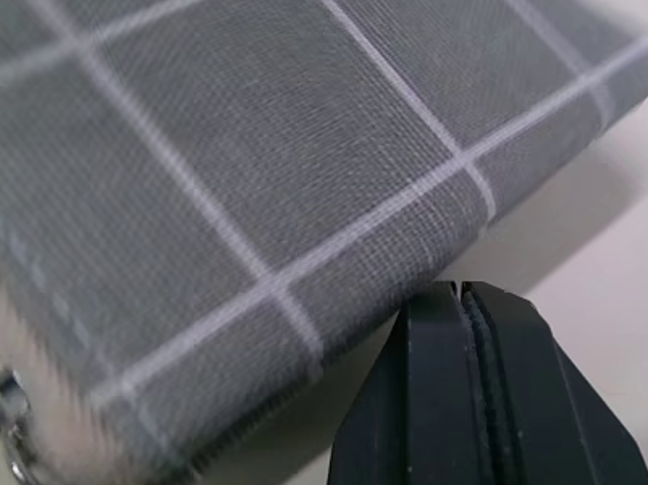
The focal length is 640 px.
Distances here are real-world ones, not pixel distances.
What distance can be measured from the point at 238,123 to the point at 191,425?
0.039 metres

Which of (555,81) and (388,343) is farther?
(555,81)

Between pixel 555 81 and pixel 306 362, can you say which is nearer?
pixel 306 362

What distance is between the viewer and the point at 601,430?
6.1 cm

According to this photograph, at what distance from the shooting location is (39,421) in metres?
0.068

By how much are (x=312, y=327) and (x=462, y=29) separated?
60 millimetres

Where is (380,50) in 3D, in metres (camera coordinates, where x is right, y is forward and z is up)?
(0.009, 0.098, 0.029)

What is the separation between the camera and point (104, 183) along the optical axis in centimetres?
7.7

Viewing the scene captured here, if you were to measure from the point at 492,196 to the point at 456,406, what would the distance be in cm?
3.9

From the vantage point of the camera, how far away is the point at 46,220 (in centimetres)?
7.4

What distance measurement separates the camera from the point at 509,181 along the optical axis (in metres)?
0.094

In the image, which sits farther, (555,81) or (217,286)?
(555,81)

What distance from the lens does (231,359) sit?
71 millimetres

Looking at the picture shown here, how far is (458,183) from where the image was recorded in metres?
0.089

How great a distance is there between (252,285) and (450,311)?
2.3cm

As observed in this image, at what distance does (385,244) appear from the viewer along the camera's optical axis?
81 millimetres

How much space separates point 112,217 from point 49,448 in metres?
0.026

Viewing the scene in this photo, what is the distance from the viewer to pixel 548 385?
0.065 m

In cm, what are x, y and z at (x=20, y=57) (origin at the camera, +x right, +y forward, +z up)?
(-3.7, 8.3, 2.3)

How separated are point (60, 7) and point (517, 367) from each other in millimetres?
73

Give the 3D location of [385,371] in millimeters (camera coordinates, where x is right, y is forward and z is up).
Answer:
(7, 68, -14)
